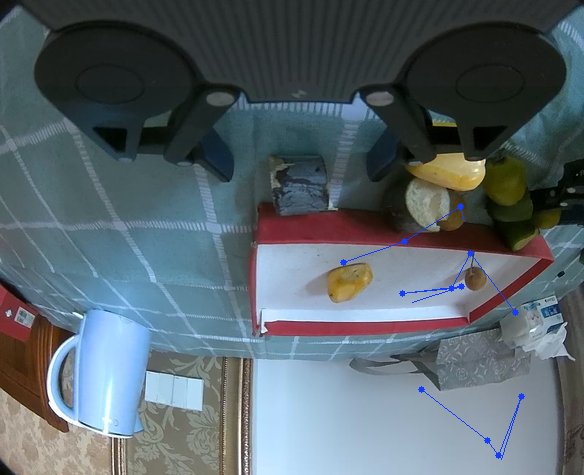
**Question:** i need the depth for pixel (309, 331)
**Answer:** Around 0.325m

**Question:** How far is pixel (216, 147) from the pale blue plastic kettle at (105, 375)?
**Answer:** Around 0.468m

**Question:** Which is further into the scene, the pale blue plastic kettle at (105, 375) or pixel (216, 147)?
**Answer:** The pale blue plastic kettle at (105, 375)

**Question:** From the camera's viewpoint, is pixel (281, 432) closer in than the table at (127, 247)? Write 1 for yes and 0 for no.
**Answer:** 0

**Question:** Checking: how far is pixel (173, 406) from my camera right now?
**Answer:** Around 0.569m

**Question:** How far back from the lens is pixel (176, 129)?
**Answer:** Around 0.071m

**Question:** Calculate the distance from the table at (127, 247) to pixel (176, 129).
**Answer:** Around 0.211m

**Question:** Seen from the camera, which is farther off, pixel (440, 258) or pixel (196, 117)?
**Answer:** Pixel (440, 258)

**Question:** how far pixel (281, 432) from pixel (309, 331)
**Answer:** Around 0.524m

